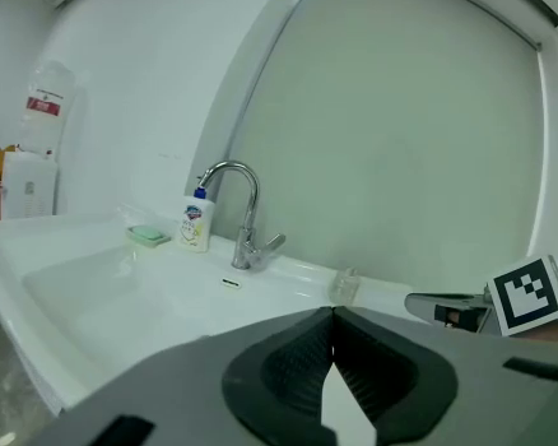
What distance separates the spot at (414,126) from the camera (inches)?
22.1 inches

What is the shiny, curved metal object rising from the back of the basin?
It is a chrome tap with a curved spout and a lever handle.

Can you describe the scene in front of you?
You are looking at a white sink with a curved metal tap, with a soap bottle and a green soap dish on its back ledge. Behind it are a white wall and a large, plain, pale greenish-grey panel. Dark gripper fingers show at the bottom of the view, and a black-and-white marker is at the right.

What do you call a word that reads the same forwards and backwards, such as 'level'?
A palindrome

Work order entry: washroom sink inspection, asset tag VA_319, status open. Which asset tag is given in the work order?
VA_319

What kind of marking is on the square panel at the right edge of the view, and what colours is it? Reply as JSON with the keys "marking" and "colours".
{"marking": "blocky fiducial marker pattern", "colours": ["black", "white"]}

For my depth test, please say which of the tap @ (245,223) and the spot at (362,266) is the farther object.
the spot at (362,266)

